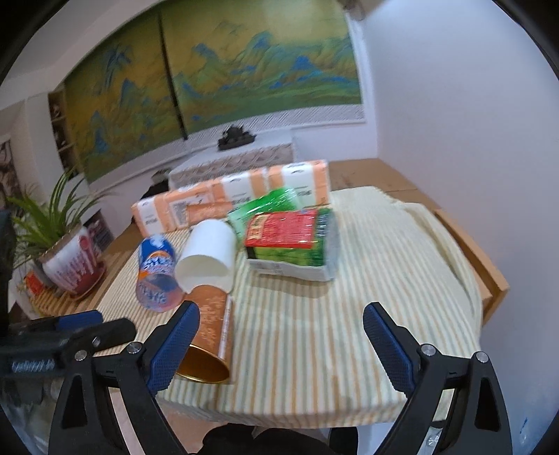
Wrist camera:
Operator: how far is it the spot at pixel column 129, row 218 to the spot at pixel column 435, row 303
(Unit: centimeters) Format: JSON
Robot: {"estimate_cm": 262.7}
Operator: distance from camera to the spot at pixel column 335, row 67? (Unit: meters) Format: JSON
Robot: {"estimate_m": 1.206}
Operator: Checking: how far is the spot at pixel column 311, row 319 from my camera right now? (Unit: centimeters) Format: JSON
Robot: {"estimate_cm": 22.1}
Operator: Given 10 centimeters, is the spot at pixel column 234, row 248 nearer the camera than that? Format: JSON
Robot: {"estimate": false}
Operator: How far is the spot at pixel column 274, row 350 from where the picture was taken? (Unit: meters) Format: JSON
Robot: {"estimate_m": 0.199}
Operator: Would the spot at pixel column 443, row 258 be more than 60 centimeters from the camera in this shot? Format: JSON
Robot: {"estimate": false}
